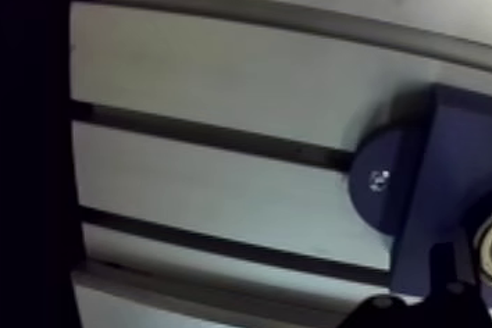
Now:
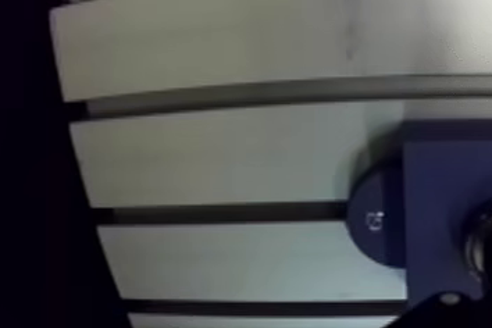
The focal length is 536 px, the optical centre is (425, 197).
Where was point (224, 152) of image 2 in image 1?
[233, 70]
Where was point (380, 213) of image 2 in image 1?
[385, 173]
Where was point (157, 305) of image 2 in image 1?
[116, 220]
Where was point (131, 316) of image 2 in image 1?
[85, 226]
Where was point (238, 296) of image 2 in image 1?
[206, 229]
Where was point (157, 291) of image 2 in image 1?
[120, 205]
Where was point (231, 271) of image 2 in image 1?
[206, 200]
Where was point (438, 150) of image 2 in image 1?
[470, 121]
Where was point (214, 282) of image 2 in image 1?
[185, 209]
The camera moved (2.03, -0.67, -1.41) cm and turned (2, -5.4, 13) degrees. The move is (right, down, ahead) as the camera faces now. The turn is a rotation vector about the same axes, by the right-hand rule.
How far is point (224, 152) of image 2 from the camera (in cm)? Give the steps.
Same point in image 1: (233, 70)
Lens distortion: too large to triangulate
Estimated depth ≈ 20.1 cm
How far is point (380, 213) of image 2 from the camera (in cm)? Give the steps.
Same point in image 1: (385, 173)
Lens distortion: small
Corrected for the turn = (385, 173) rotated by (-2, 5.4, -13) degrees = (433, 195)
Disparity in x = 433 − 380 = 53 px
Pixels from centre = 433 − 425 = 8 px
Depth = (focal length × move right − pixels from centre × move ahead) / disparity = (536 × 2.03 − 8 × (-1.41)) / 53 = (1088.08 − (-11.28)) / 53 = 1099.36 / 53 = 20.7 cm
